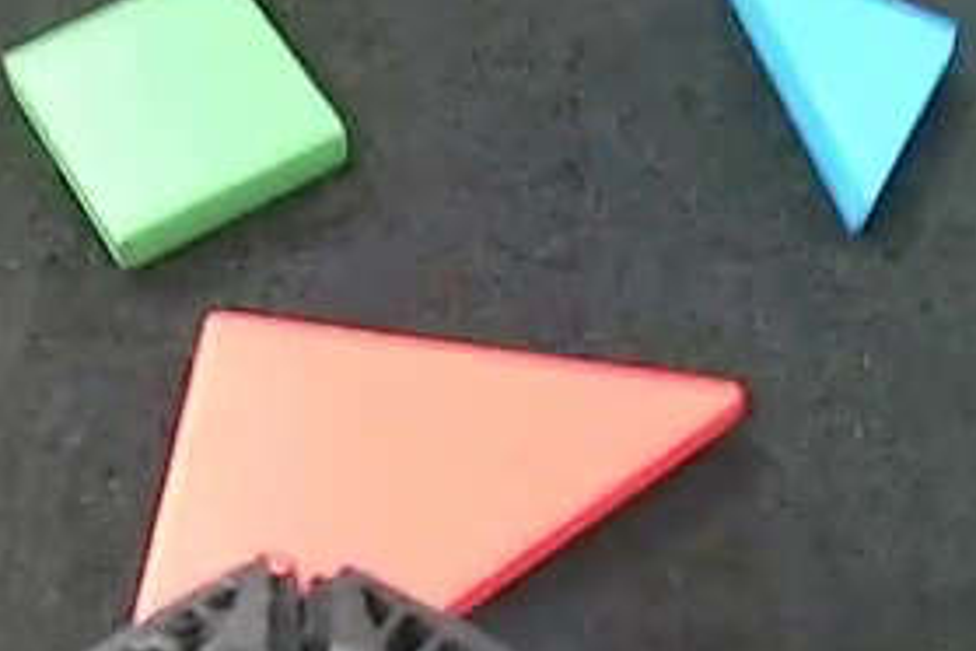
**Question:** In image pixel coordinates, with x growing rightward, does the green square at 173,106 have a smaller x value than the small blue triangle at 855,57?
Options: no | yes
**Answer:** yes

**Question:** Which side of the small blue triangle at 855,57 is the inner side, facing the green square at 173,106, in the image, right or left?
Options: left | right
**Answer:** left

**Question:** Ranking the objects by how close they appear to the image's bottom edge, closest first, does the flat-lying red triangle at 421,460 rank above the small blue triangle at 855,57?
Options: no | yes
**Answer:** yes

